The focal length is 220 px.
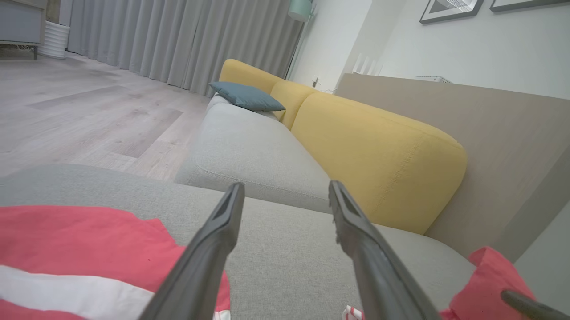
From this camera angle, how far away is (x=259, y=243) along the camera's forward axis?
1.121 ft

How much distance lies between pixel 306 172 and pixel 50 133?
1276 mm

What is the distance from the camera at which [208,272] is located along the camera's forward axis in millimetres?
65

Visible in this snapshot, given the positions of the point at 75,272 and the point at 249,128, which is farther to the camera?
the point at 249,128

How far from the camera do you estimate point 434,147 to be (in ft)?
2.196

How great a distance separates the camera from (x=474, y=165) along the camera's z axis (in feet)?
2.476

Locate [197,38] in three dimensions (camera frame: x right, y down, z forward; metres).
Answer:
(-1.265, -1.923, 3.111)

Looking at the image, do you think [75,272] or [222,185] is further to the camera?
[222,185]

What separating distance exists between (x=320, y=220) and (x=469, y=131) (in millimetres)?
733

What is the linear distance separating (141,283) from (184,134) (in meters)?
1.653

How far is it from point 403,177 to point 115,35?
3931mm

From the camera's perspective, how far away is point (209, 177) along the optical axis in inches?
23.42

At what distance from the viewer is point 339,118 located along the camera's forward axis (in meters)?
1.076

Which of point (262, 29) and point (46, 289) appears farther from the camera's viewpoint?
point (262, 29)

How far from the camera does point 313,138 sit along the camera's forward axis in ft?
4.209

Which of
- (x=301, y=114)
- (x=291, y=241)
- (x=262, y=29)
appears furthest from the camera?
(x=262, y=29)

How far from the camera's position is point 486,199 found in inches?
27.39

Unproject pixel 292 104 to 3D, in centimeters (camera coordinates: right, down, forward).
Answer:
(6.4, -54.0, 178.7)

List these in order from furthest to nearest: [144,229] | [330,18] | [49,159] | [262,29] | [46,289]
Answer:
[262,29] > [330,18] > [49,159] > [144,229] > [46,289]

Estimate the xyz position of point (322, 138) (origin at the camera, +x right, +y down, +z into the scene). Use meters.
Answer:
(0.201, -0.172, 1.176)

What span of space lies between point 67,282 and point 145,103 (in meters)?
2.284

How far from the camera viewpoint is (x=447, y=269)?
0.492m

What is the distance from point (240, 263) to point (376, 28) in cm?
209.5
